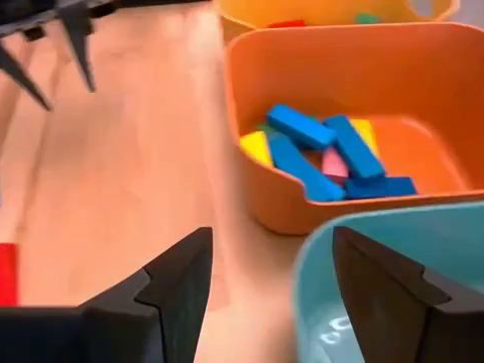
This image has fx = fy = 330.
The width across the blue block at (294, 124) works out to 3.0 cm.
